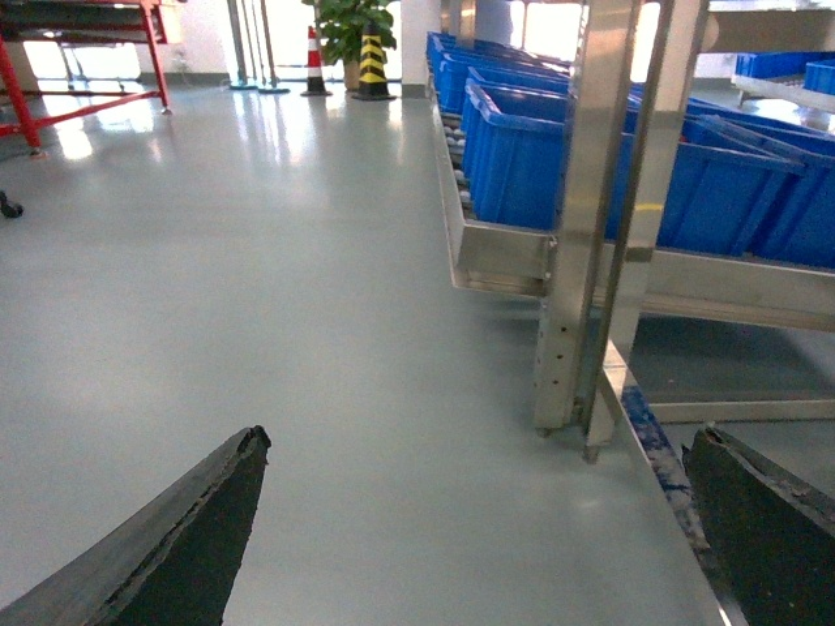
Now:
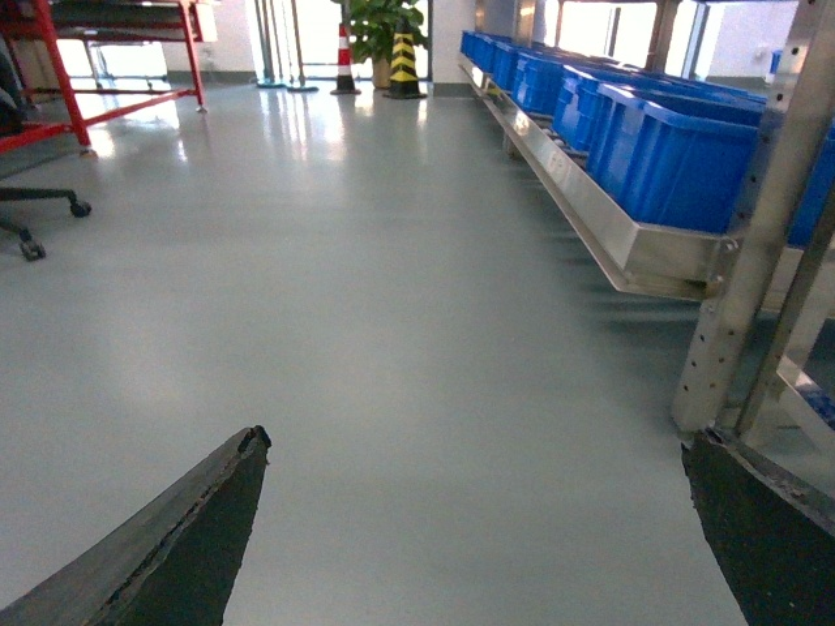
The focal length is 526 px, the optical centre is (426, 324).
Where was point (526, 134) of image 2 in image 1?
[437, 134]
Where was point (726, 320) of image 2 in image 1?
[556, 316]
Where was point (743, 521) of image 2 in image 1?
on the gripper
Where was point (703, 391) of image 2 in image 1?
[548, 388]
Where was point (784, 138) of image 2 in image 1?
[579, 134]
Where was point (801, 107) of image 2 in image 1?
[586, 106]
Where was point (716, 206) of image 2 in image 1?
[548, 204]
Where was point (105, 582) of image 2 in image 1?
on the gripper
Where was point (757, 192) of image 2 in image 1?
[563, 189]
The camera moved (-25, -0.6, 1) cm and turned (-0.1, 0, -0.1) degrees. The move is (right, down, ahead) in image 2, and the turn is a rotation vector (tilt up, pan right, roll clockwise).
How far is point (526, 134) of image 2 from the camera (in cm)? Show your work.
Same point in image 1: (437, 134)
Lens distortion: small
Without the rotation = (437, 134) rotated by (0.1, 0, 0.1) degrees = (437, 133)
Shift in x = 437 - 526 = -89 px
Pixels from centre = 437 - 426 = 11 px
Depth = (focal length * move right - pixels from centre * move ahead) / shift = (526 * (-25) - 11 * 1) / (-89) = (-13150 - 11) / (-89) = -13161 / (-89) = 147.9 cm
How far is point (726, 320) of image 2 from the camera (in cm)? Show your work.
Same point in image 1: (556, 316)
Lens distortion: small
Without the rotation = (556, 316) rotated by (0.1, 0, 0.1) degrees = (556, 315)
Shift in x = 556 - 726 = -170 px
Pixels from centre = 556 - 426 = 130 px
Depth = (focal length * move right - pixels from centre * move ahead) / shift = (526 * (-25) - 130 * 1) / (-170) = (-13150 - 130) / (-170) = -13280 / (-170) = 78.1 cm
